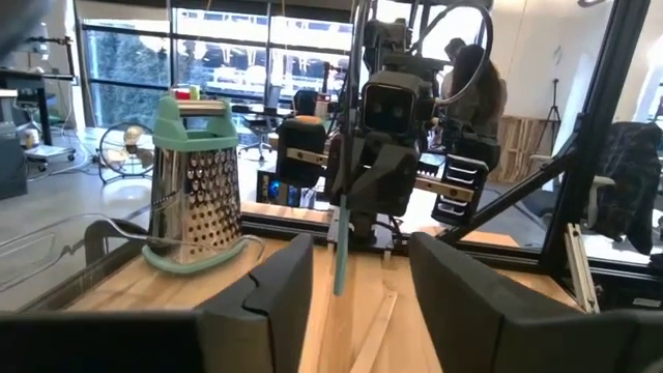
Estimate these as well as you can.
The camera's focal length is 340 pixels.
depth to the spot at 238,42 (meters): 3.99
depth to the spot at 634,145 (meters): 1.86
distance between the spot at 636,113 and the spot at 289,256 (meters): 4.42
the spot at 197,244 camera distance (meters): 0.49
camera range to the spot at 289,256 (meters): 0.08
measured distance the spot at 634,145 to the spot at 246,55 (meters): 3.71
